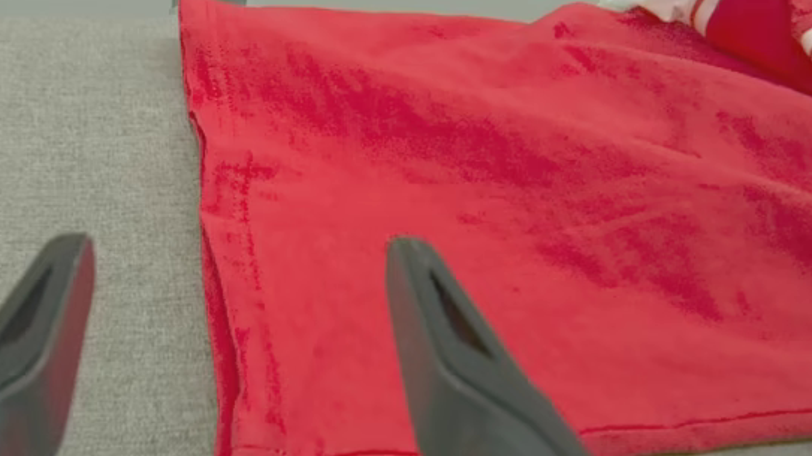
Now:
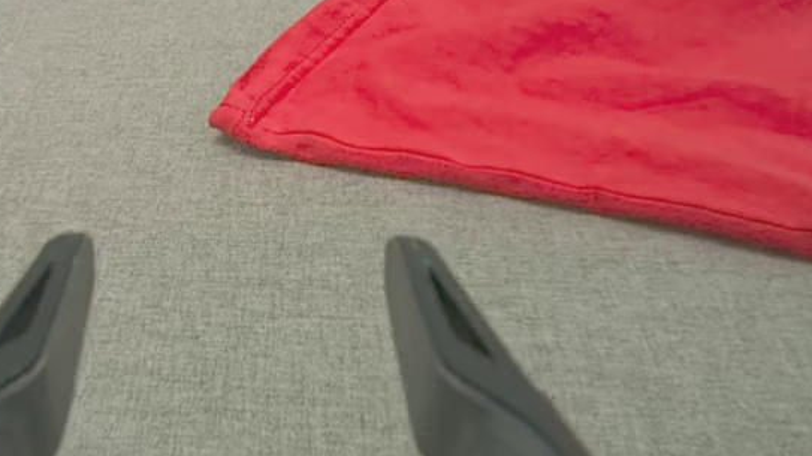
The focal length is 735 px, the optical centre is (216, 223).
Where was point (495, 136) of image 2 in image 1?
hidden
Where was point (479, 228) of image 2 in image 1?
hidden
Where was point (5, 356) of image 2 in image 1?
on the gripper
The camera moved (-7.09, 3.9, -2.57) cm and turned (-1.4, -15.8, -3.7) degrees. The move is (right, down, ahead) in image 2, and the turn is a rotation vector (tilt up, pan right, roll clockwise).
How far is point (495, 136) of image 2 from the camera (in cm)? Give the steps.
In image 1: hidden, so can't triangulate
Depth by eye ~ 23.4 cm
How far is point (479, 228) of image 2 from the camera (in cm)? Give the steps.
In image 1: hidden, so can't triangulate
Depth by eye ~ 21.5 cm
